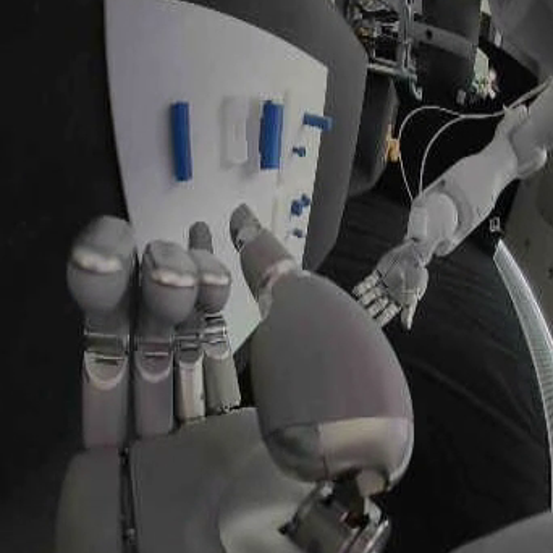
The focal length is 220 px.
Between point (x=99, y=67) and point (x=50, y=375), which is at greater depth?
1) point (x=99, y=67)
2) point (x=50, y=375)
2)
Which is further into the scene, point (x=170, y=230) or point (x=340, y=248)?
1) point (x=170, y=230)
2) point (x=340, y=248)
2)
So how far away from us is point (x=57, y=333) in this picture?
1) 2 inches
2) 4 inches
2)
How far apart, point to point, are point (x=99, y=67) and point (x=340, y=248)?
1) 117 inches
2) 24 inches
3) 41 inches
4) 69 inches
4)
Which is nearer to the camera, would you say: point (x=196, y=92) or point (x=118, y=186)?
1) point (x=118, y=186)
2) point (x=196, y=92)
1)
